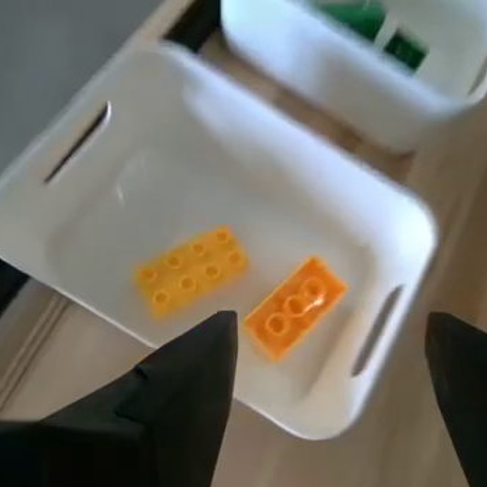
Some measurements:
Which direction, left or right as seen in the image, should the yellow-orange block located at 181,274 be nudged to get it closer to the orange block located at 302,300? right
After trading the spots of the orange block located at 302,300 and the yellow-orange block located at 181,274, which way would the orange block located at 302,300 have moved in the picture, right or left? left
